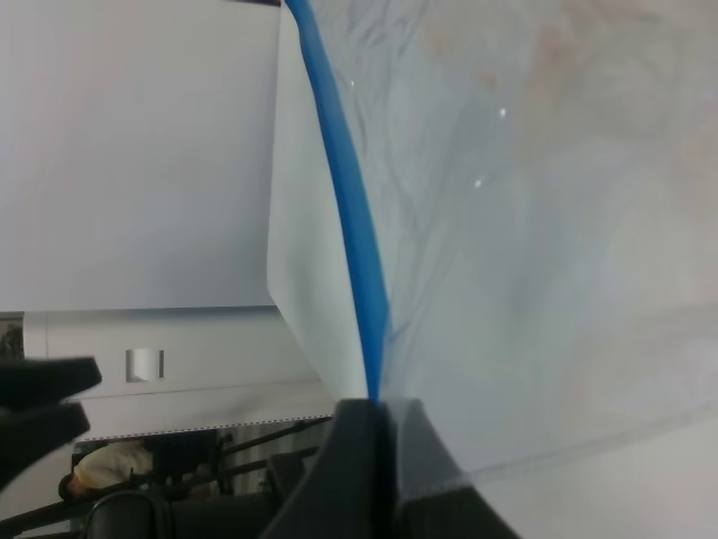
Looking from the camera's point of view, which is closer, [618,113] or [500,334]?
[618,113]

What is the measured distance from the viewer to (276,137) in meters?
0.75

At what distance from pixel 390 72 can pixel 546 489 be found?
296mm

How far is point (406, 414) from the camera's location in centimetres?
10.8

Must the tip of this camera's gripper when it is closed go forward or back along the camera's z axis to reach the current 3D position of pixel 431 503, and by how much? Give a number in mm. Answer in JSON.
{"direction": "back", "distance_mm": 36}

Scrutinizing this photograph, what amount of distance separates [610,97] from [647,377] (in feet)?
0.38

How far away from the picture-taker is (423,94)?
44.1cm

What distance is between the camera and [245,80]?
0.77 metres

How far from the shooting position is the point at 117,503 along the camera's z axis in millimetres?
494

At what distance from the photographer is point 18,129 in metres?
0.74

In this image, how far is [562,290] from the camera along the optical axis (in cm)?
31.6

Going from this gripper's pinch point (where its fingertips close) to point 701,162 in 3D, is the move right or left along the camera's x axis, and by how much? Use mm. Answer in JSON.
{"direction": "right", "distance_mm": 113}

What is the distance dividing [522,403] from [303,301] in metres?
0.36

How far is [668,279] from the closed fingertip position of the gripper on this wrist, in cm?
18.3

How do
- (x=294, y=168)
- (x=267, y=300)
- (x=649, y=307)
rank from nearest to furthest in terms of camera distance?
(x=649, y=307)
(x=294, y=168)
(x=267, y=300)

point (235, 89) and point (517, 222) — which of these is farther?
point (235, 89)

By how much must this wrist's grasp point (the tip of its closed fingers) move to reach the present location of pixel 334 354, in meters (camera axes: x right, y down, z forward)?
(-0.025, 0.042, 0.464)

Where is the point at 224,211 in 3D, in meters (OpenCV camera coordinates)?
(-0.168, -0.072, 0.843)

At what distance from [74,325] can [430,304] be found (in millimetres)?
962

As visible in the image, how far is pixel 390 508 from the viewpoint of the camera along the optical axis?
0.10 metres

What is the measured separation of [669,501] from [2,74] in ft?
2.38

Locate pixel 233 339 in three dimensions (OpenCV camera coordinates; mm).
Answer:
(-240, 131, 1288)

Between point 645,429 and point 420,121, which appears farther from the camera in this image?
point 420,121

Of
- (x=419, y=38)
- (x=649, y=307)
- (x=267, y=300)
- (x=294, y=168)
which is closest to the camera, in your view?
(x=649, y=307)

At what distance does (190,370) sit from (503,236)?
1053 millimetres

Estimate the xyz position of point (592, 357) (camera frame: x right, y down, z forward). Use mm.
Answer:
(100, 38, 297)

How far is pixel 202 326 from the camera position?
1260 millimetres
